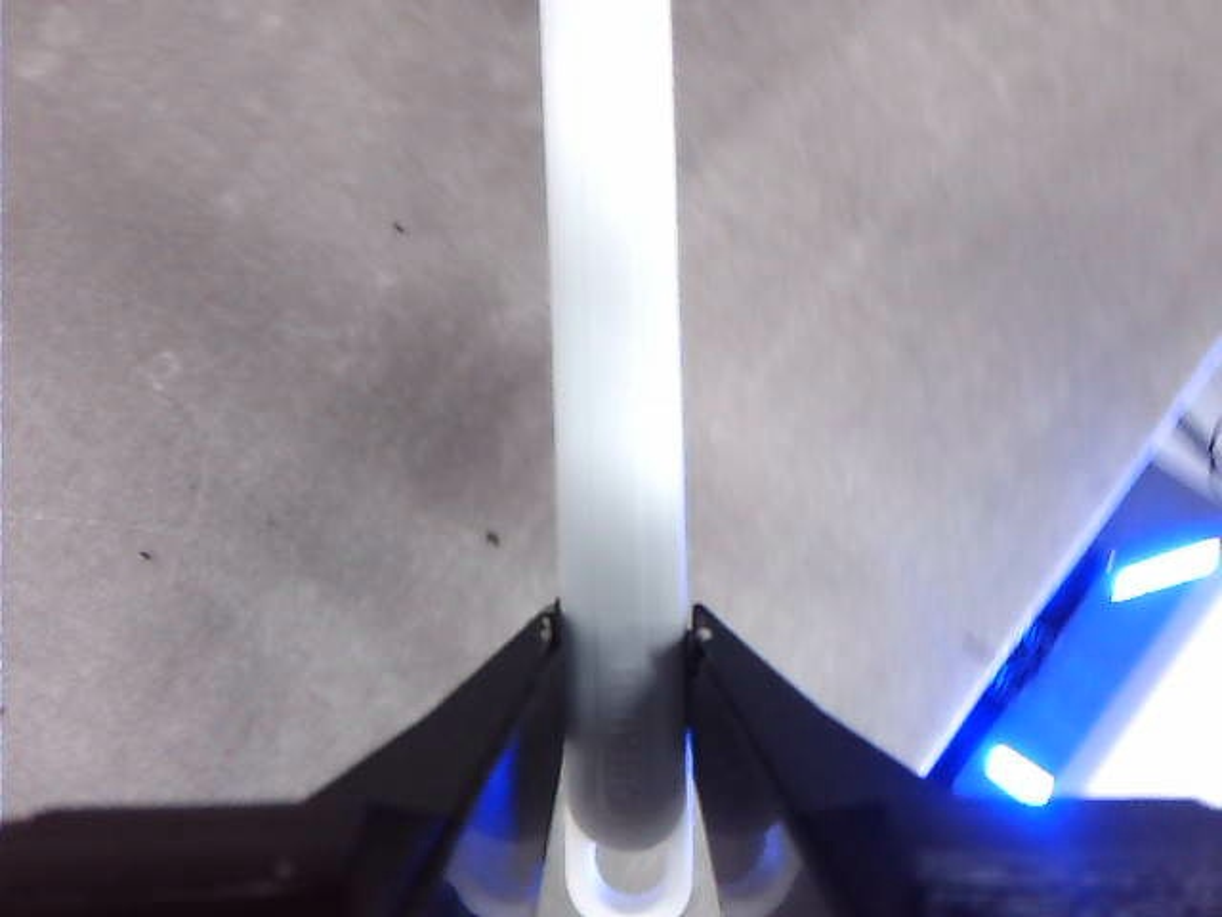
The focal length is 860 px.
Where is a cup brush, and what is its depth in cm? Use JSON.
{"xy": [611, 383], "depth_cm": 11.1}
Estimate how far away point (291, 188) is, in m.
0.321
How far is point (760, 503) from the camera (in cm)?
28.3
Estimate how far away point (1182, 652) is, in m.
0.267
